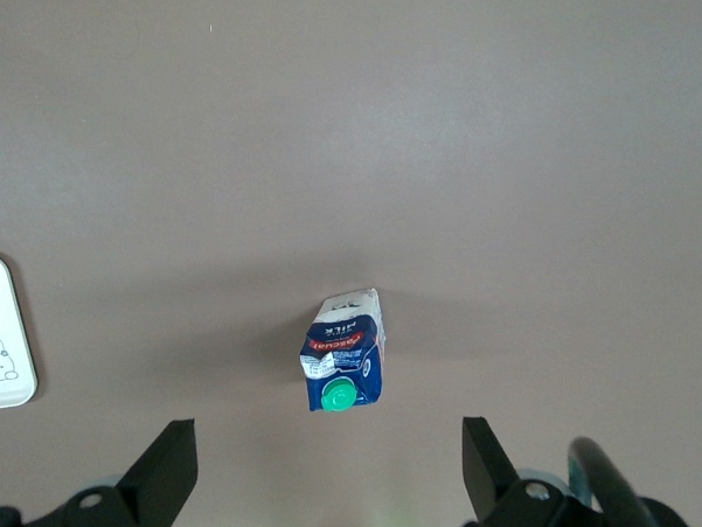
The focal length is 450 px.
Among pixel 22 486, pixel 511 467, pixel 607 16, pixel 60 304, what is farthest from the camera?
pixel 22 486

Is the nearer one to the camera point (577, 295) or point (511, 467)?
point (511, 467)

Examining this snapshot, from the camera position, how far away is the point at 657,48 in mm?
567

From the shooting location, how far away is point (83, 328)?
640 mm

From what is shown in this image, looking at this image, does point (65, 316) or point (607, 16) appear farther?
point (65, 316)

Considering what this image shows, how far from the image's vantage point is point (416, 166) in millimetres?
597

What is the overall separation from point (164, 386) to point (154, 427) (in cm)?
6.7

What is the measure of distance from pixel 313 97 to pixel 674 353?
61.9 cm

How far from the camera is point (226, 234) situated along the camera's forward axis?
616mm

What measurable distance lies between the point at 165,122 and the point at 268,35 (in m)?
0.174

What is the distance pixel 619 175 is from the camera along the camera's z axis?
594 millimetres

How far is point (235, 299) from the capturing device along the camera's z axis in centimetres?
63.0

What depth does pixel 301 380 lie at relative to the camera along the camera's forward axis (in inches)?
25.51

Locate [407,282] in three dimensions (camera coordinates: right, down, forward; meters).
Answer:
(0.077, 0.026, 0.622)

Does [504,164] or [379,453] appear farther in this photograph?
[379,453]

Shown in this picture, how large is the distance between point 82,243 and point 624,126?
29.31 inches

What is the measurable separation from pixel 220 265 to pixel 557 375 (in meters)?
0.502

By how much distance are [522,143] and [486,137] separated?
49mm

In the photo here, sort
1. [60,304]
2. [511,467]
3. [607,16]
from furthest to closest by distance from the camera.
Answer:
[60,304]
[607,16]
[511,467]

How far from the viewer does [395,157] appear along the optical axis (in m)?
0.595

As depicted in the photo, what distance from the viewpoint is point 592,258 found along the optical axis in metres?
0.613

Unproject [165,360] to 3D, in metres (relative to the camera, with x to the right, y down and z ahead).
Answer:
(-0.264, 0.138, 0.646)

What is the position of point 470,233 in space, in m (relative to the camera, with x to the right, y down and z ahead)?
(0.162, -0.041, 0.610)
